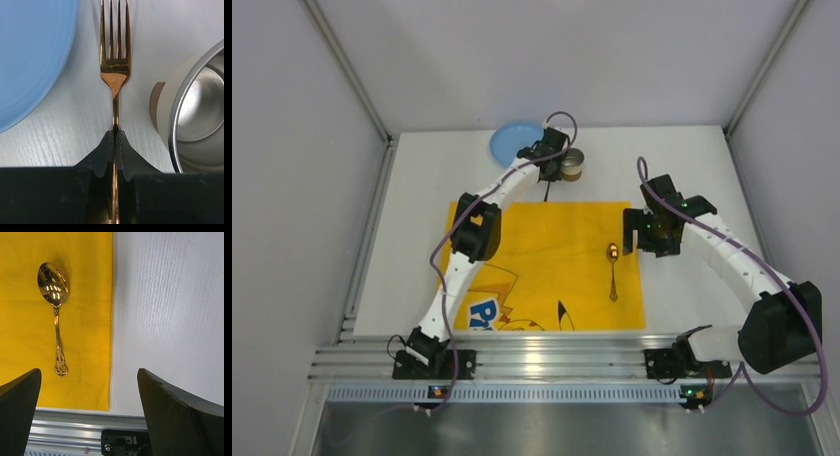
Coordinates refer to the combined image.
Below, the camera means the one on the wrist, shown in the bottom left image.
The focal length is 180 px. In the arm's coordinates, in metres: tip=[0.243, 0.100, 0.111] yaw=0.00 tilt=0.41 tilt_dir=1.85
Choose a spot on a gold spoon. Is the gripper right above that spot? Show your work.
Gold spoon: pixel (55, 302)
Spot straight below the gripper: (98, 326)
Error right in the image ≈ -0.051 m
Error up in the image ≈ 0.032 m
Image right, in the arm's axes = (cos(yaw), sin(yaw)) = (cos(0.00), sin(0.00)) = (1.000, 0.000)
Image up, in the arm's axes = (-sin(yaw), cos(yaw)) = (0.000, 1.000)
Move = error right × image right + error up × image up = -0.051 × (1.000, 0.000) + 0.032 × (0.000, 1.000) = (-0.051, 0.032) m
Target = tip + move = (0.243, 0.100) + (-0.051, 0.032) = (0.192, 0.132) m
Length of the move = √((-0.051)² + 0.032²) = 0.060 m
Lined up (within 0.02 m)? 0.060 ≥ 0.02, so no
